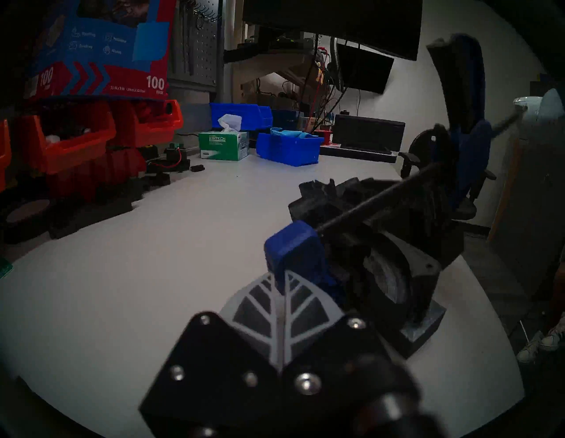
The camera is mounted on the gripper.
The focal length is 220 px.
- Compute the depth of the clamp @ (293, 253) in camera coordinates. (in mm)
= 118
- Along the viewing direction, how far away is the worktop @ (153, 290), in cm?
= 16.1
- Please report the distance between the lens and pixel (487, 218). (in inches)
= 84.9
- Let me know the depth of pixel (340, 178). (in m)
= 0.503
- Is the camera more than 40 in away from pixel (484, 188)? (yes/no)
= Yes
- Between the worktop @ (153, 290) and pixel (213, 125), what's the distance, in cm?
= 65.9
